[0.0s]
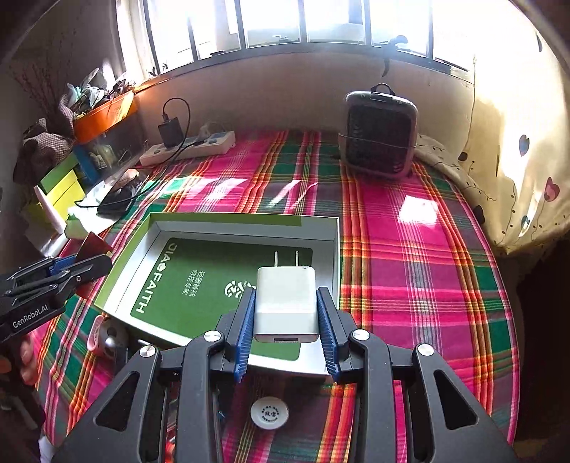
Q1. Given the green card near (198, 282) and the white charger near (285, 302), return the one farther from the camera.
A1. The green card sits farther back.

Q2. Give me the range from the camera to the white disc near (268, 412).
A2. 117 mm.

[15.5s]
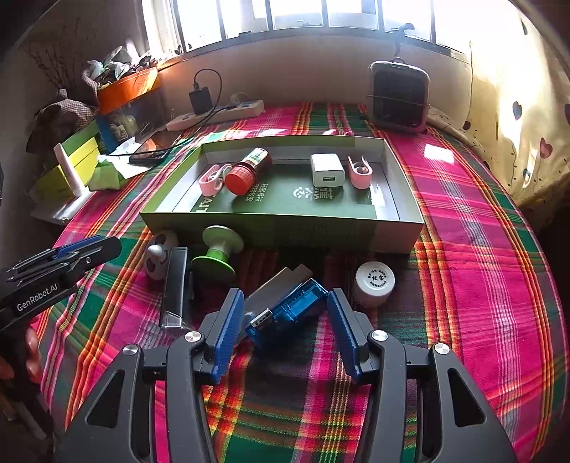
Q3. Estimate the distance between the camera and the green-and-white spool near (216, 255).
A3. Estimated at 148 mm.

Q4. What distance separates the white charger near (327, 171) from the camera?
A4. 208 mm.

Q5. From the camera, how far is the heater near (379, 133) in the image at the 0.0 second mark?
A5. Its depth is about 264 mm.

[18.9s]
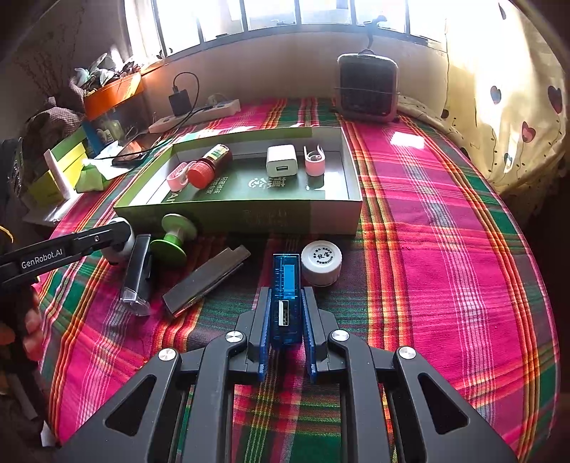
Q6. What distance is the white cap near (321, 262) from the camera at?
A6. Looks like 136 mm.

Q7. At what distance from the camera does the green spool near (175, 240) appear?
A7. 158 mm from the camera.

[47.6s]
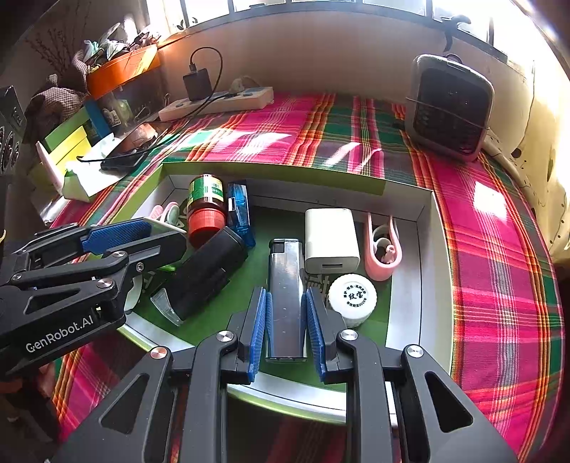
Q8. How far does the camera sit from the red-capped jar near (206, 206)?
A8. Maybe 145 mm.

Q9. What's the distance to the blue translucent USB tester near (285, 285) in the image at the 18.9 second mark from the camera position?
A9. That's 112 mm.

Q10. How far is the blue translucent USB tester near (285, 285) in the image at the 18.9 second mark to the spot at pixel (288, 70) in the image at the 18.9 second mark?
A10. approx 564 mm

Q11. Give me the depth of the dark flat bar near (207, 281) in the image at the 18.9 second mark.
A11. 145 mm.

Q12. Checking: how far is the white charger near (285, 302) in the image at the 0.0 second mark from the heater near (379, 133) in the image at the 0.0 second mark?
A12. Roughly 275 mm in a straight line.

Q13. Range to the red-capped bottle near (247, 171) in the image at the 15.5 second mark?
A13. Close to 211 mm.

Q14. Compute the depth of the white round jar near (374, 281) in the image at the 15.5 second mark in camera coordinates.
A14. Roughly 127 mm.

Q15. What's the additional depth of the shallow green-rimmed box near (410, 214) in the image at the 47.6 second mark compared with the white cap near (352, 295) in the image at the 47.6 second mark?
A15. It's 40 mm deeper.

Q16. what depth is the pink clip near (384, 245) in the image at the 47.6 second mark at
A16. That's 134 mm.

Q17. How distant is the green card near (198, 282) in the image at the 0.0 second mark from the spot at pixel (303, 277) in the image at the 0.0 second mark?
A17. Estimated: 144 mm.

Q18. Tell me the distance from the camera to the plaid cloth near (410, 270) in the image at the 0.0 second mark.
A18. Depth: 202 mm.

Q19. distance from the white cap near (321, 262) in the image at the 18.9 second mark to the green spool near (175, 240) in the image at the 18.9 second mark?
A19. roughly 112 mm

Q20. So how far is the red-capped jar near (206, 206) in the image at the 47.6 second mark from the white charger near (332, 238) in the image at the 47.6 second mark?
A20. roughly 87 mm

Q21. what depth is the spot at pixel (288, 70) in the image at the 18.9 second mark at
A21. Around 442 mm.

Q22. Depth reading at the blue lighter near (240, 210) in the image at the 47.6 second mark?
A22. Depth: 150 mm.

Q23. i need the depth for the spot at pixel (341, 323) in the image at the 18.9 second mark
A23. Depth: 125 mm.

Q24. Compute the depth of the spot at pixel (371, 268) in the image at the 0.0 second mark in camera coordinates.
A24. Its depth is about 211 mm.

